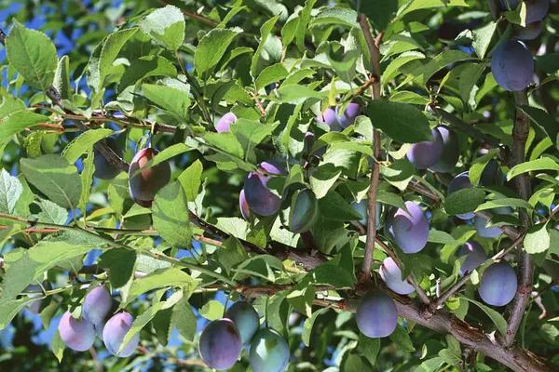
**Question:** Determine whether the plum located at (146, 177) is narrower than 2.9 in. Answer yes or no.
**Answer:** Yes

**Question:** How much length does the green leaf located at (159, 283) have, in inches? Round it. Number only.
**Answer:** 2

**Question:** Compared to 0.6 in, is the purple plum located at (408, 228) wider? Answer yes or no.
**Answer:** Yes

